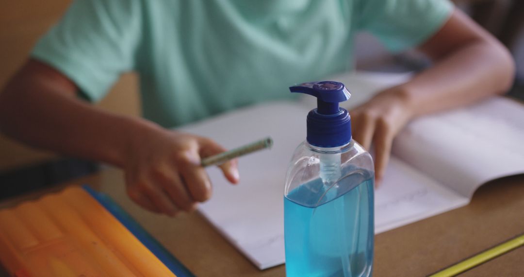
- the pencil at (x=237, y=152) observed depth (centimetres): 65.7
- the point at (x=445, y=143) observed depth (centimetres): 80.8
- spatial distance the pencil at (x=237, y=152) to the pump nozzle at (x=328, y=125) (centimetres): 10.1
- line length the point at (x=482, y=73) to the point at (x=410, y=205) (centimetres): 25.2
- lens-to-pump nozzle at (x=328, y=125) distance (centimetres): 58.7
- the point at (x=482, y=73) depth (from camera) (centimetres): 92.4
